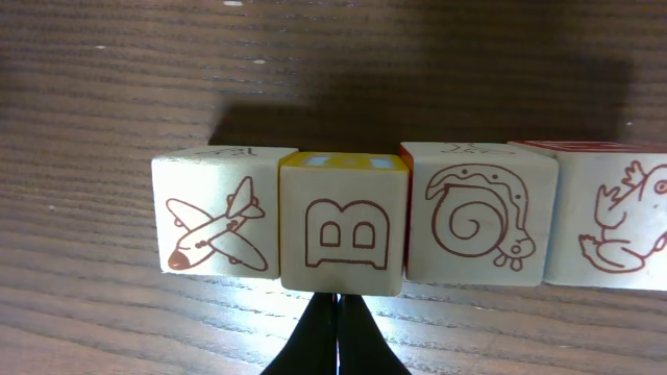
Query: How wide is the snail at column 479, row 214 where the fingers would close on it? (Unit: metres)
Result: around 0.020 metres
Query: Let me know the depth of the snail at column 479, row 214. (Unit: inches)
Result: around 2.9 inches
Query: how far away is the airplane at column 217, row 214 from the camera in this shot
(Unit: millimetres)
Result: around 78 millimetres
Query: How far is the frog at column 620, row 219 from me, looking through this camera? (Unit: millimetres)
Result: around 70 millimetres
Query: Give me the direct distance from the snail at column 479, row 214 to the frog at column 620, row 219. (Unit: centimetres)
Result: around 2.9 centimetres
